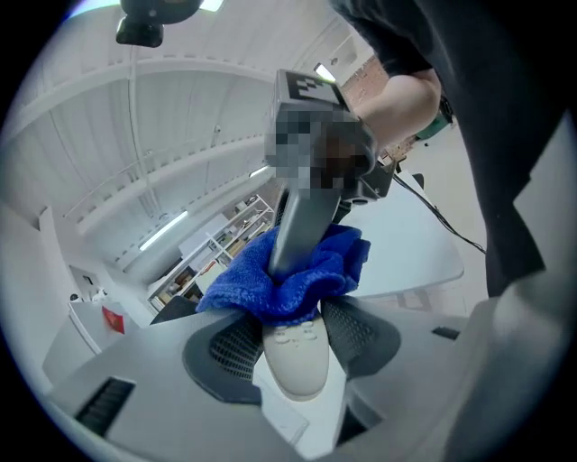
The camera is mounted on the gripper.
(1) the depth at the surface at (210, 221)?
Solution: 3.82 m
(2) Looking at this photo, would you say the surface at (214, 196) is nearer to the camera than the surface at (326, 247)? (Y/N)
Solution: N
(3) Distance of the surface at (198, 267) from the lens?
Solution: 3.17 m
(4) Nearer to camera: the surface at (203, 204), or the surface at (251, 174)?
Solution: the surface at (203, 204)
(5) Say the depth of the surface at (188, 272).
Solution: 3.20 m
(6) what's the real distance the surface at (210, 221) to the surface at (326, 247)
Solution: 4.48 m
